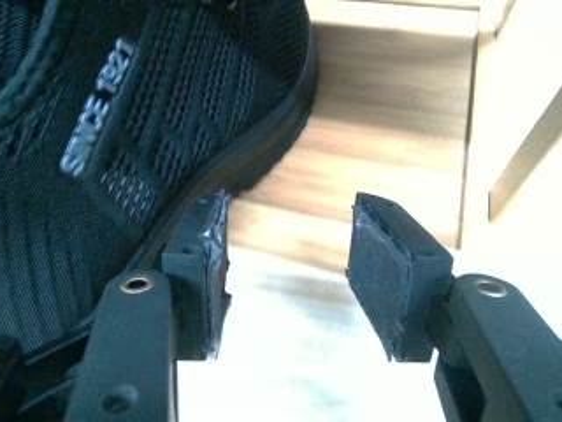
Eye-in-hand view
**What's the camera depth reading for point (201, 85)?**
13.9 cm

**Point (304, 392) or point (158, 225), which one's closer?**
point (158, 225)

**If you measured straight from point (13, 368) to point (158, 225) with a ruler, what would you get?**
6.8 cm

**I'm trying to figure out if point (13, 368) or point (397, 266) is closer to the camera. Which?**
point (13, 368)

